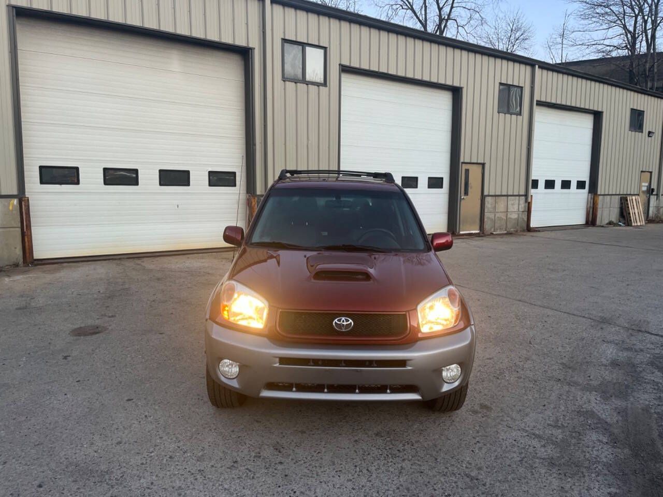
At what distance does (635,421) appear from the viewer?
10.6 feet

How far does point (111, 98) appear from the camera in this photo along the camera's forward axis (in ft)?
30.9

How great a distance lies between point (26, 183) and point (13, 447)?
24.1 ft

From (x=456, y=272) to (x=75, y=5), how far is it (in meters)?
8.45

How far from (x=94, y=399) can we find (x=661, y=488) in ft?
11.9

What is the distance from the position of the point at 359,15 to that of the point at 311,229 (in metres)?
9.56

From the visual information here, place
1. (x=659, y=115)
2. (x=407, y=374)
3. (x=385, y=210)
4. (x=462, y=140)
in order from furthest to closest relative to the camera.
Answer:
(x=659, y=115), (x=462, y=140), (x=385, y=210), (x=407, y=374)

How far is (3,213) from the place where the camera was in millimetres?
8273

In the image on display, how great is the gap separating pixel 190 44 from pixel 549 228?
1404 centimetres

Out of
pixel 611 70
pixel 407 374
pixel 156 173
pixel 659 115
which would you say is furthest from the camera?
pixel 611 70

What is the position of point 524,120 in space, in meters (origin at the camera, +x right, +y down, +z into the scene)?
(6.45, -4.28, 15.70)

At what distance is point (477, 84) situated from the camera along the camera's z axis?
14.4 m

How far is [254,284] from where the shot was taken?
10.0 feet

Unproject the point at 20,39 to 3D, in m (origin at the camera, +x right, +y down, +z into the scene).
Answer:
(-5.58, -3.76, 8.44)

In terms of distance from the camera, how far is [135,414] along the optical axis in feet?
10.6

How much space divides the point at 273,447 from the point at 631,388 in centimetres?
290

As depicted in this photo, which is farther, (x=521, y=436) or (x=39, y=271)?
(x=39, y=271)

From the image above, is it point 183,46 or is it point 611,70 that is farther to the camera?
point 611,70

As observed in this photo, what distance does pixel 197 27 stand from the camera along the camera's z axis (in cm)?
978

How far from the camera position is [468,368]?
2969mm

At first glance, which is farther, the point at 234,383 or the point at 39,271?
the point at 39,271

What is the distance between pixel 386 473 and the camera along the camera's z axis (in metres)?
2.62

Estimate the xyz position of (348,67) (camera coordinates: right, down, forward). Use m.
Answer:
(0.42, -4.56, 11.80)
